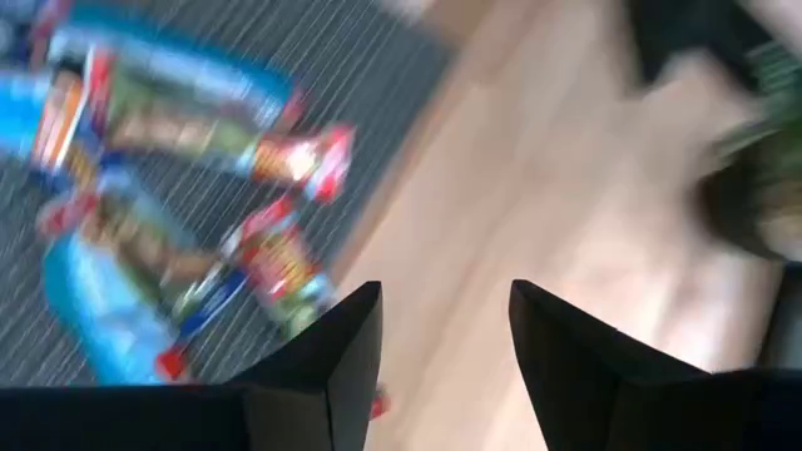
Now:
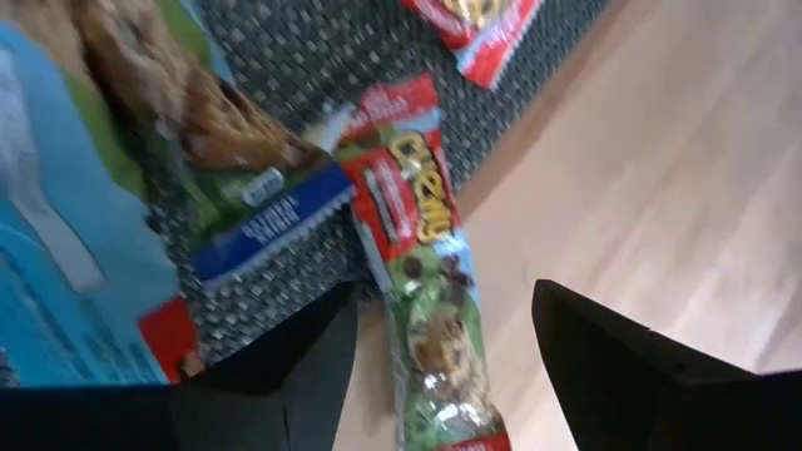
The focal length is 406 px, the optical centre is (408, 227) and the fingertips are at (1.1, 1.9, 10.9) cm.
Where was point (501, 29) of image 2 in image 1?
[334, 160]
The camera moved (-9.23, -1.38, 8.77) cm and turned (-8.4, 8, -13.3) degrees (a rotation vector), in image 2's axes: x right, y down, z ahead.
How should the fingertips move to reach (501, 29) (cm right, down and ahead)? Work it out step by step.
In image 1: (334, 160)
Lens distortion: small
With the camera's turn undone = (334, 160) rotated by (8.4, -8, 13.3) degrees = (296, 70)
Disparity in x = 296 - 501 = -205 px
Pixels from centre = 296 - 408 = -112 px
Depth = (focal length · move right - pixels from centre · move ahead) / disparity = (406 · (-9.23) - (-112) · 8.77) / (-205) = (-3747.38 - (-982.24)) / (-205) = -2765.14 / (-205) = 13.5 cm
Right of the camera = (x - centre x) · depth / focal length = (501 - 408) · 13.5 / 406 = 3.1 cm
Down from the camera = (y - centre y) · depth / focal length = (29 - 227) · 13.5 / 406 = -6.6 cm
Offset = (right, down, depth) - fingertips = (3.1, -6.6, 13.5) - (1.1, 1.9, 10.9) = (2.0, -8.5, 2.6) cm
Between the fingers? no
